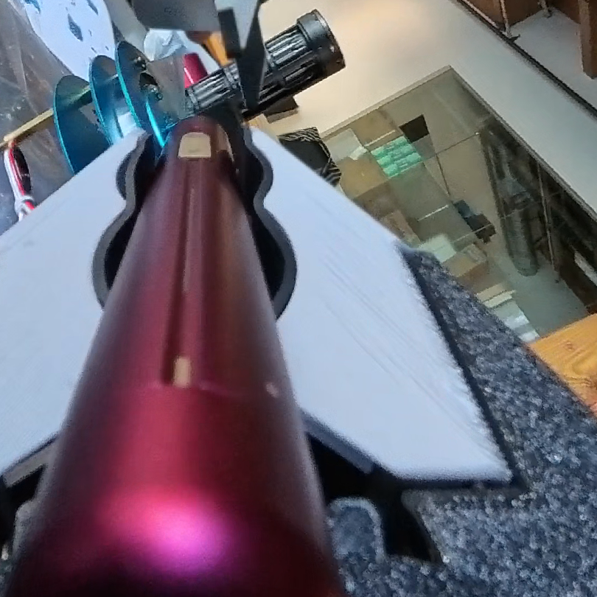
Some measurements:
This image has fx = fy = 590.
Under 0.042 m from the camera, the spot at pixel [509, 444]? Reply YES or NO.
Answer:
NO
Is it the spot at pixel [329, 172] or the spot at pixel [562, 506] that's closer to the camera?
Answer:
The spot at pixel [562, 506]
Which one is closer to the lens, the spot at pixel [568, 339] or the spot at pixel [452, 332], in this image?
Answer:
The spot at pixel [452, 332]
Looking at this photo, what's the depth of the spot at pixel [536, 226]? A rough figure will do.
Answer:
4.85 m
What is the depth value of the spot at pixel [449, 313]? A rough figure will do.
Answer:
0.09 m
